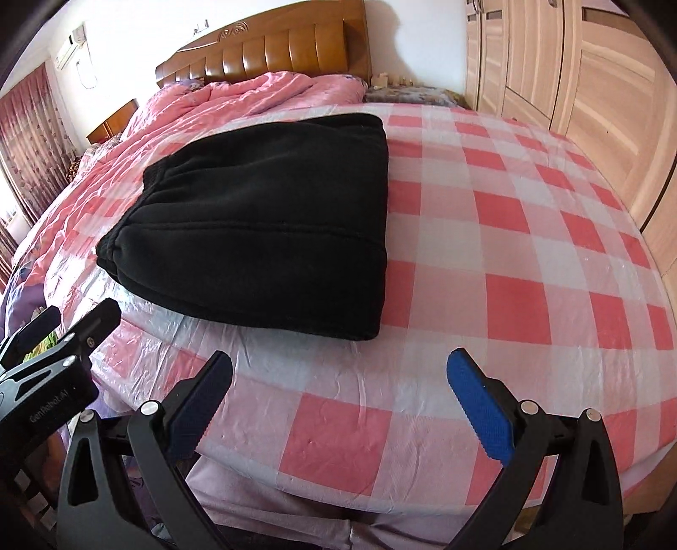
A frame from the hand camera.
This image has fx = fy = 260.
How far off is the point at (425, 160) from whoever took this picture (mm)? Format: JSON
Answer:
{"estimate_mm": 287}
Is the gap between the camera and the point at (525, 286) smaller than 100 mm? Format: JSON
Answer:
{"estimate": false}
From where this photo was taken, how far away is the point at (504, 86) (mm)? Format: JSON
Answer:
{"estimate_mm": 637}
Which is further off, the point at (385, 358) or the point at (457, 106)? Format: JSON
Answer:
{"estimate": "point at (457, 106)"}
